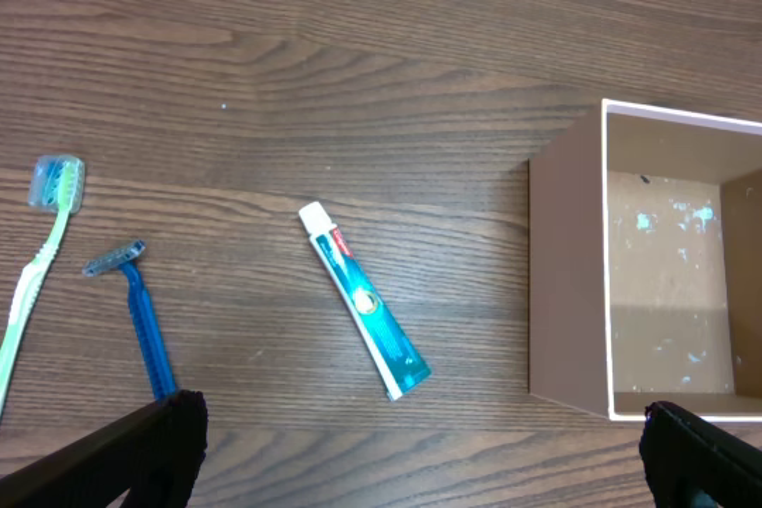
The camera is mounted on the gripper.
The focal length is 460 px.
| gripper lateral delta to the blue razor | 18.6 centimetres to the left. |
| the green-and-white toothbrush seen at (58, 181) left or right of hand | Left. |
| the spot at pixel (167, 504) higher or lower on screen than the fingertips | Lower. |
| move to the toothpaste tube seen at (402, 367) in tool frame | 1.3 centimetres to the left, then 13.5 centimetres down, then 17.8 centimetres forward. |
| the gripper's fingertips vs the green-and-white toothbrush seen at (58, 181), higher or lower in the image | Lower. |
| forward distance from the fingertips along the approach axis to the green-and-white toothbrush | 20.2 centimetres. |
